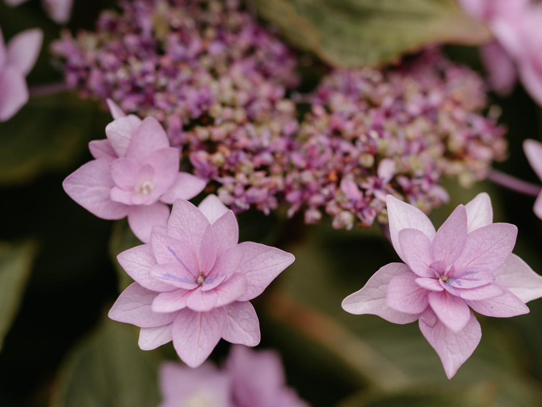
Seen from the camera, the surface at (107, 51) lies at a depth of 22.0 cm.
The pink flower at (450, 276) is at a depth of 19.2 cm.
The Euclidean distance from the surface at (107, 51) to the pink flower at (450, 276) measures 9.8 cm.
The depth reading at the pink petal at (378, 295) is 18.7 cm.
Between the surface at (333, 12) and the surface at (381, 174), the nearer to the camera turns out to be the surface at (381, 174).
